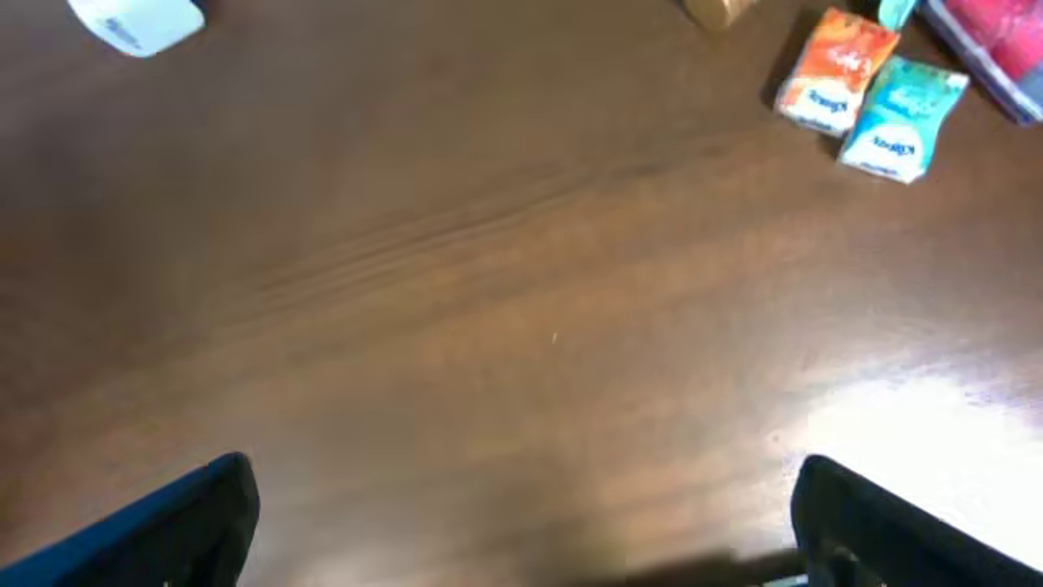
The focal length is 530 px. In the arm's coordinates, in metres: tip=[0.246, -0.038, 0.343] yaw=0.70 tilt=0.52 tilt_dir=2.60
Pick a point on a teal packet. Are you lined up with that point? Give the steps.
Teal packet: at (918, 90)
Where the gripper would land: (596, 361)
Error right in the image ≈ 0.233 m
Error up in the image ≈ 0.202 m
Image right, in the arm's axes = (cos(yaw), sin(yaw)) = (cos(0.70), sin(0.70)) = (0.765, 0.644)
Image up, in the arm's axes = (-sin(yaw), cos(yaw)) = (-0.644, 0.765)
Move = error right × image right + error up × image up = 0.233 × (0.765, 0.644) + 0.202 × (-0.644, 0.765) = (0.048, 0.305) m
Goal = tip + move = (0.246, -0.038) + (0.048, 0.305) = (0.294, 0.267) m
Length of the move = √(0.048² + 0.305²) = 0.309 m
Lined up (within 0.02 m)? 0.309 ≥ 0.02, so no
